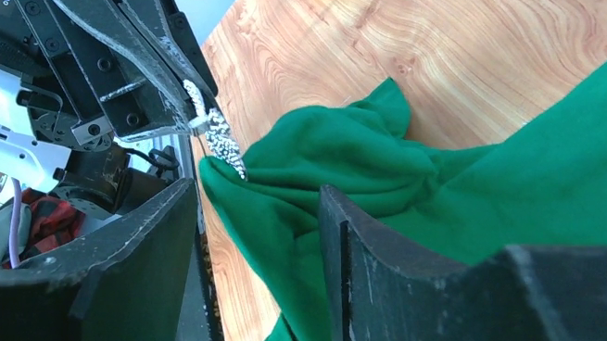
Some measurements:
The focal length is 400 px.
L/R of the garment @ column 566, row 185 w.r.t. gripper: Right.
forward end effector travel left to the garment @ column 566, row 185: 0.9 inches.
